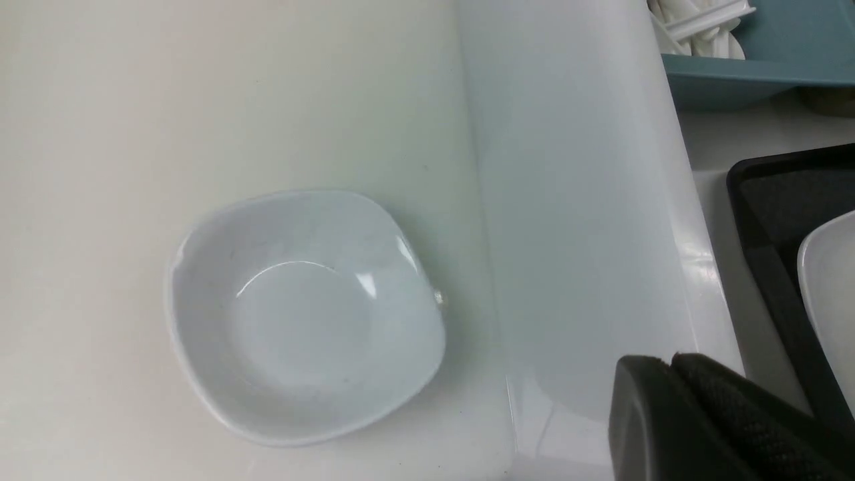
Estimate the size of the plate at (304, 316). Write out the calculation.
Real size ~ 13.5 cm
Edges: (185, 369), (417, 259)
Apparent size = sqrt((417 - 185)**2 + (369 - 259)**2) = 257 px
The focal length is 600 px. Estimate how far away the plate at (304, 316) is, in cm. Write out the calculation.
Distance = focal length * real size / apparent size = 600 * 13.5 / 257 = 31.5 cm
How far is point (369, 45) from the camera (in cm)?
39.1
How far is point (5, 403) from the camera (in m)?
0.268
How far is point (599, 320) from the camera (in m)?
0.265
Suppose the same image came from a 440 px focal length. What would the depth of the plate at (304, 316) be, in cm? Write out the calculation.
Distance = focal length * real size / apparent size = 440 * 13.5 / 257 = 23.1 cm
